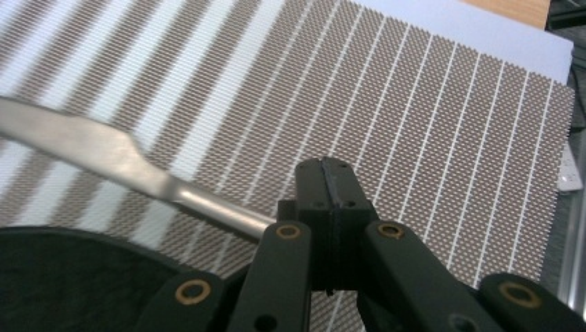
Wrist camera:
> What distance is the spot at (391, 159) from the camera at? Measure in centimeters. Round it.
approx. 14 centimeters
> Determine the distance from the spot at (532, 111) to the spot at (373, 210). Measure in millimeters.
approx. 125 millimeters
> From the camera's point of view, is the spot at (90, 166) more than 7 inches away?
nope
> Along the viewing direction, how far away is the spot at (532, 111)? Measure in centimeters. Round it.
approx. 15 centimeters
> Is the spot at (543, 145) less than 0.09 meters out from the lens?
nope
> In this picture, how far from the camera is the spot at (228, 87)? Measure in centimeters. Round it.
approx. 14 centimeters
